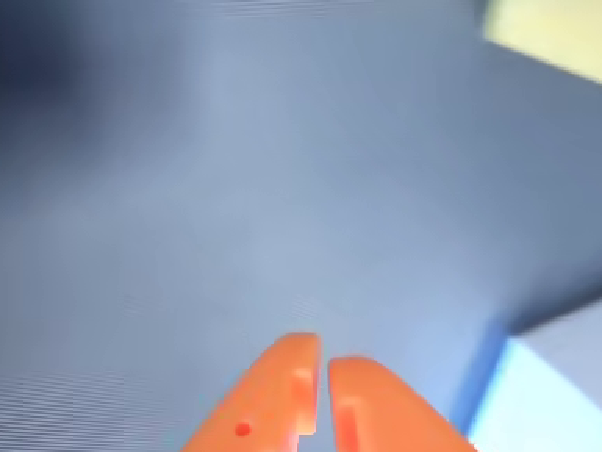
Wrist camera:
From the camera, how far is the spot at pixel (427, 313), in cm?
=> 27.3 cm
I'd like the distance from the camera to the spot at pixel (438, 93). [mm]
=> 192 mm
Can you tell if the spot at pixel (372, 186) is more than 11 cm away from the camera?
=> Yes
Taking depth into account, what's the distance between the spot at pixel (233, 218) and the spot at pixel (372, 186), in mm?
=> 56 mm
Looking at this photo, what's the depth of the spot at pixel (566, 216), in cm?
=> 29.4 cm
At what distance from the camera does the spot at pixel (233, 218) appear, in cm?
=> 17.6 cm
